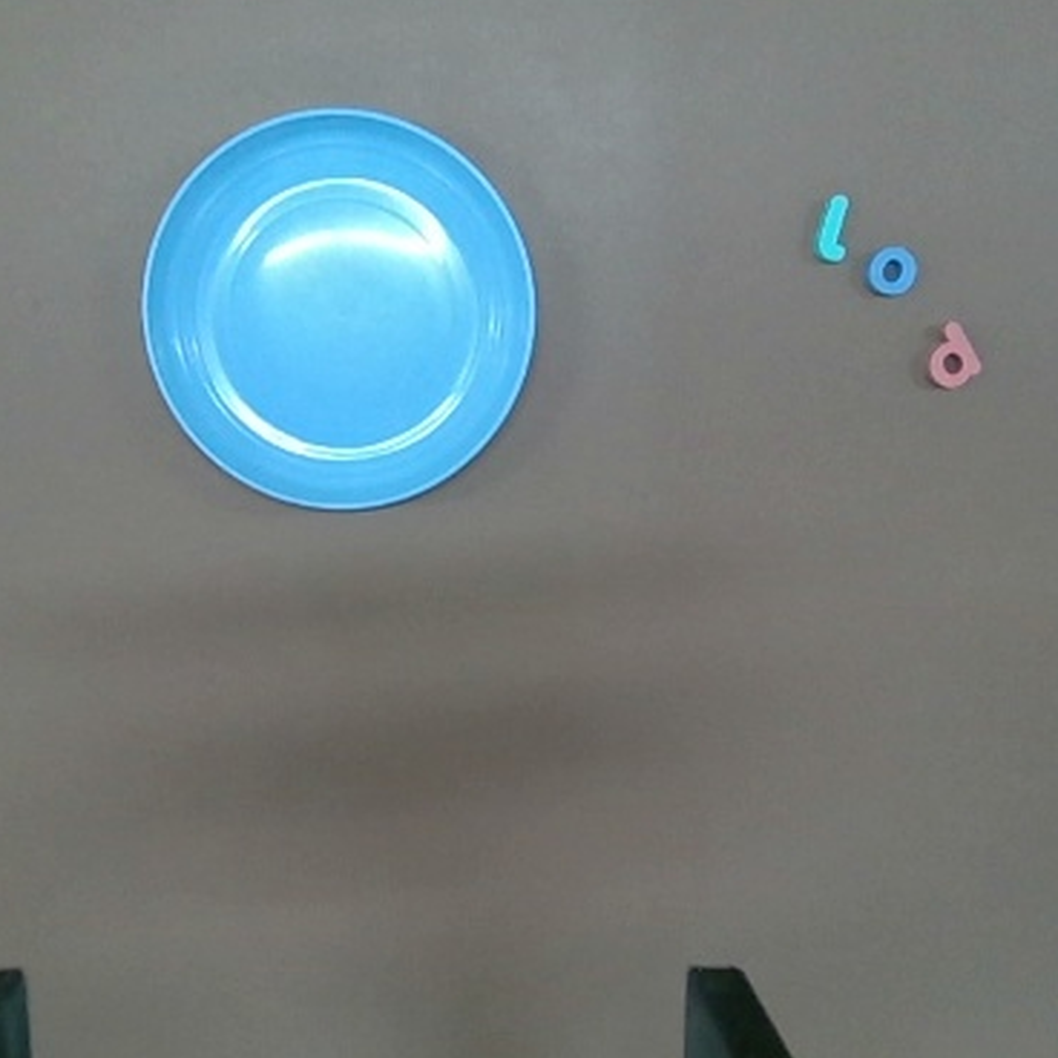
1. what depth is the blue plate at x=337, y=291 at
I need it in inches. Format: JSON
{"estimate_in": 22.8}
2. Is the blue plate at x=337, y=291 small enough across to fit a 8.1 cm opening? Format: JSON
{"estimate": false}
